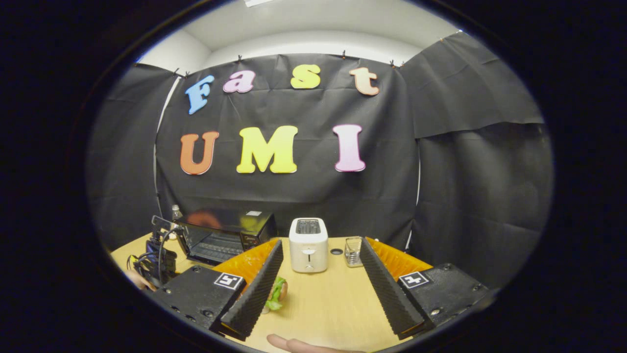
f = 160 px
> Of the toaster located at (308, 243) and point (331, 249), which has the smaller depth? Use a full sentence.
Measured from the camera, the closer of the toaster located at (308, 243) and point (331, 249) is the toaster located at (308, 243).
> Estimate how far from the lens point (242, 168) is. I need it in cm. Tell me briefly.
Point (242, 168) is at a depth of 83 centimetres.
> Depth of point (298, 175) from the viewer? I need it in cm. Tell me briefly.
Measured from the camera, point (298, 175) is 85 centimetres away.
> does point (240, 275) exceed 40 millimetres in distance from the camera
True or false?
True
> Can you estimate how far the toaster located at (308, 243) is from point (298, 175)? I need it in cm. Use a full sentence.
A string stretched from point (298, 175) to the toaster located at (308, 243) would measure 47 centimetres.
